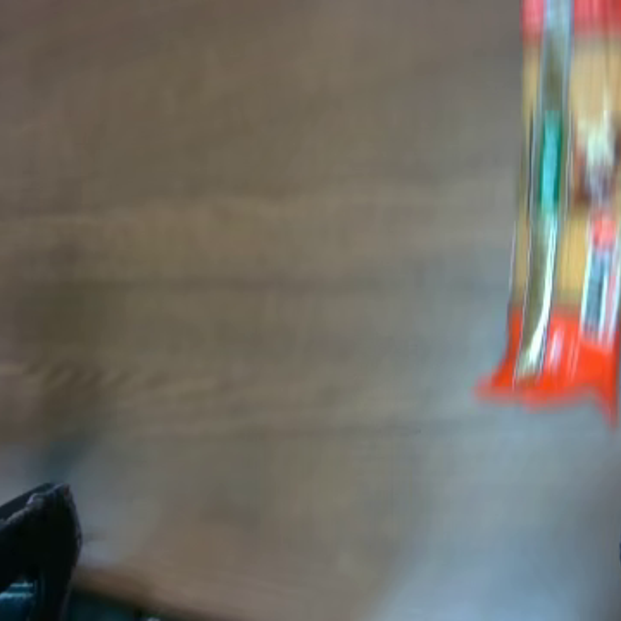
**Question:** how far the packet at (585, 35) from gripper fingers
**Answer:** about 15.2 inches

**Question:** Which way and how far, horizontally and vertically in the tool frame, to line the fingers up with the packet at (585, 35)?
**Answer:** 6.1 inches to the right and 3.3 inches up

